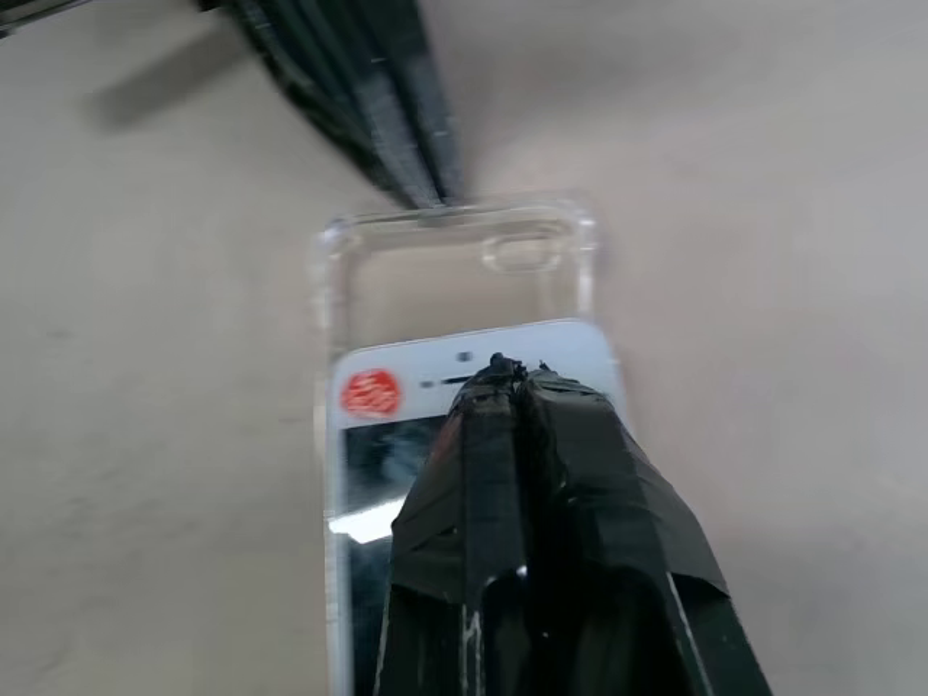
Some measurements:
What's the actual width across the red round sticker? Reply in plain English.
Just about 1.1 cm.
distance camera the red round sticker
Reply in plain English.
That's 10.6 cm.
